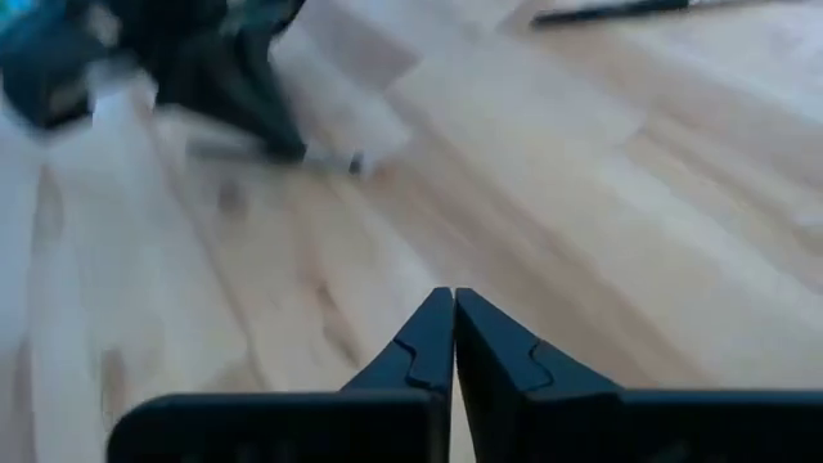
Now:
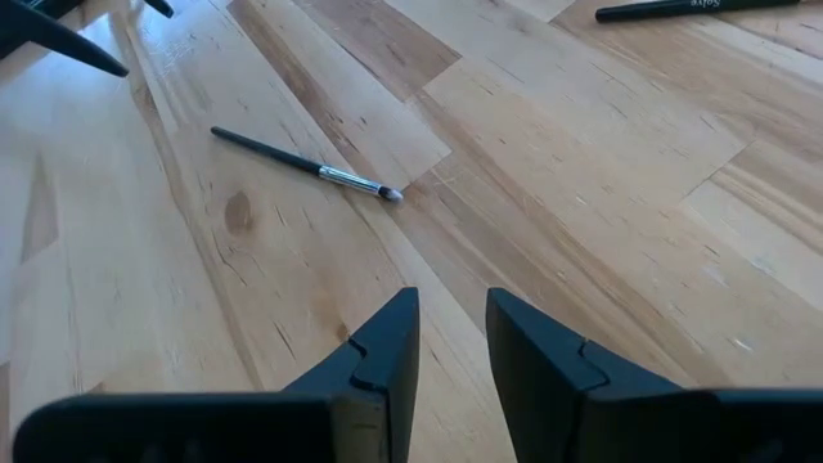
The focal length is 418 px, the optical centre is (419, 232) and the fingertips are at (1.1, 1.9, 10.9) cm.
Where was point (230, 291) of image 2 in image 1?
[226, 265]
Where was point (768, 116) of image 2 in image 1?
[662, 97]
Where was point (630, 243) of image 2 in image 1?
[558, 203]
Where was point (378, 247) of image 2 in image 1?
[351, 217]
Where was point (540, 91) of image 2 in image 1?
[488, 85]
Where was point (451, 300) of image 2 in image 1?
[412, 254]
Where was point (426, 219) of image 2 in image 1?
[391, 190]
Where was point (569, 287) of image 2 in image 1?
[510, 240]
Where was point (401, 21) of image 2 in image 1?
[372, 30]
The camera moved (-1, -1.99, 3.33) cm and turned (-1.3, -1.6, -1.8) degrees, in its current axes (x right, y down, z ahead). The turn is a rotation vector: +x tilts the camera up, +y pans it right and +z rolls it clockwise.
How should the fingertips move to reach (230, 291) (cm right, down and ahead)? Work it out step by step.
Match in image 1: (226, 265)
Lens distortion: small
Corrected for the turn = (226, 265) rotated by (1.3, 1.6, 1.8) degrees = (239, 249)
Parallax in y = 249 − 291 = -42 px
Pixels from centre = 249 − 232 = 17 px
Depth = (focal length × move down − pixels from centre × move ahead) / parallax = (418 × (-1.99) − 17 × 3.33) / (-42) = (-831.82 − 56.61) / (-42) = -888.43 / (-42) = 21.2 cm
Right of the camera = (x − centre x) × depth / focal length = (230 − 419) × 21.2 / 418 = -9.6 cm
Down from the camera = (y − centre y) × depth / focal length = (291 − 232) × 21.2 / 418 = 3.0 cm
Offset = (right, down, depth) − fingertips = (-9.6, 3.0, 21.2) − (1.1, 1.9, 10.9) = (-10.7, 1.1, 10.3) cm
Between the fingers? no
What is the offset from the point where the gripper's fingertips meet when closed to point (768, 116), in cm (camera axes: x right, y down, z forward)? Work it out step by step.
Match in image 1: (662, 97)
Lens distortion: small
Corrected for the turn = (662, 97) rotated by (1.3, 1.6, 1.8) degrees = (684, 92)
Parallax in x = 684 − 768 = -84 px
Pixels from centre = 684 − 419 = 265 px
Depth = (focal length × move right − pixels from centre × move ahead) / parallax = (418 × (-1) − 265 × 3.33) / (-84) = (-418 − 882.45) / (-84) = -1300.45 / (-84) = 15.5 cm
Right of the camera ≈ 13.1 cm
Down from the camera ≈ -4.4 cm
Offset = (right, down, depth) − fingertips = (13.1, -4.4, 15.5) − (1.1, 1.9, 10.9) = (12.0, -6.3, 4.6) cm
Between the fingers? no
